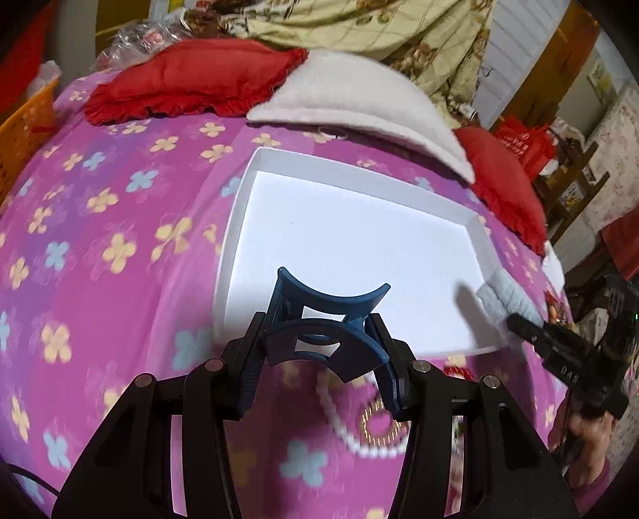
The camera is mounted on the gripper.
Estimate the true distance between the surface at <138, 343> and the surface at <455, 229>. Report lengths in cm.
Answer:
My estimate is 41.5 centimeters.
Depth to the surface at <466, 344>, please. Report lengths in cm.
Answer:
The surface at <466, 344> sits about 23.3 centimeters away.
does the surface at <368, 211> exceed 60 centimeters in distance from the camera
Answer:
No
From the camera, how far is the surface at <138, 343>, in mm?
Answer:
Roughly 146 millimeters.
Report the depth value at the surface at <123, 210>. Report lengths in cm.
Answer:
Somewhere near 19.6 centimeters.
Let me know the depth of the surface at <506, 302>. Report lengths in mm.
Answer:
I'd estimate 199 millimeters.
